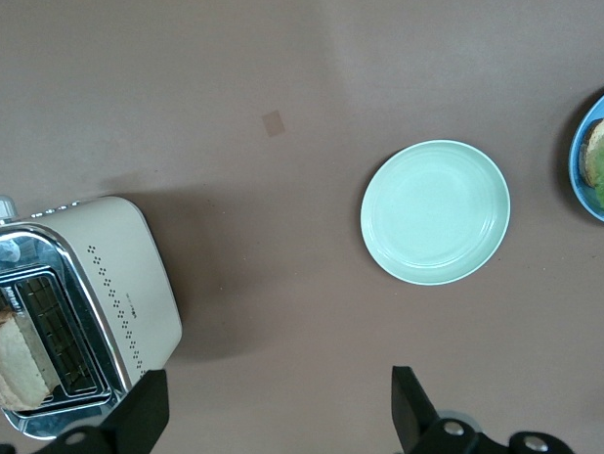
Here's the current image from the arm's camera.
Question: Could you estimate how far the spot at (x=397, y=246) is from the camera (centimeters)?
Answer: Approximately 53.3 cm

Question: Say whether the slice at pixel (x=16, y=360) is located less than 90 cm from the camera that shot this. Reply YES or NO.
Answer: YES

Question: Could you check if the spot at (x=85, y=55) is closer to the camera than 30 cm? Reply YES or NO.
Answer: NO

Question: Estimate the camera's range to the spot at (x=68, y=132). Give it in centimeters.
Answer: Approximately 52.1 cm

